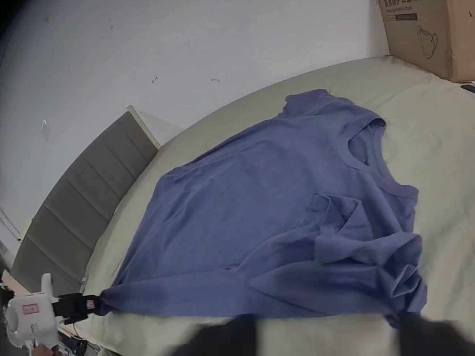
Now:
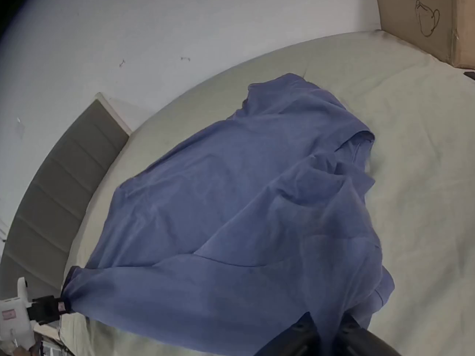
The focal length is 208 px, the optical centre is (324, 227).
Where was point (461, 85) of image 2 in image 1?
[458, 96]
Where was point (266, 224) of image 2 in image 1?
[312, 191]
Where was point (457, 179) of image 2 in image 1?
[455, 159]
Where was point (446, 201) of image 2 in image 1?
[447, 173]
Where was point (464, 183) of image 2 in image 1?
[461, 161]
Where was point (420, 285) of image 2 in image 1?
[433, 225]
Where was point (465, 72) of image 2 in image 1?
[461, 85]
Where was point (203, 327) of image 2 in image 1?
[253, 272]
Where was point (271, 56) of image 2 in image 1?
[295, 79]
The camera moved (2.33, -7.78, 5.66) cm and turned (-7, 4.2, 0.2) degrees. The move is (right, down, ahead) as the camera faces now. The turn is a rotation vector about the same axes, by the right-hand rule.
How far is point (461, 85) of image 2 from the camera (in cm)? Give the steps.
Same point in image 1: (458, 96)
Lens distortion: too large to triangulate
Depth by eye ≈ 29.6 cm
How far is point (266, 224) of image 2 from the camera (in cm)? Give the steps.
Same point in image 1: (312, 191)
Lens distortion: small
With the camera's turn undone = (312, 191) rotated by (7, -4.2, -0.2) degrees = (296, 164)
Parallax in y = 164 − 224 = -60 px
Pixels from centre = 164 − 227 = -63 px
Depth = (focal length × move down − pixels from centre × move ahead) ÷ parallax = (208 × (-7.78) − (-63) × 5.66) ÷ (-60) = (-1618.24 − (-356.58)) ÷ (-60) = -1261.66 ÷ (-60) = 21.0 cm
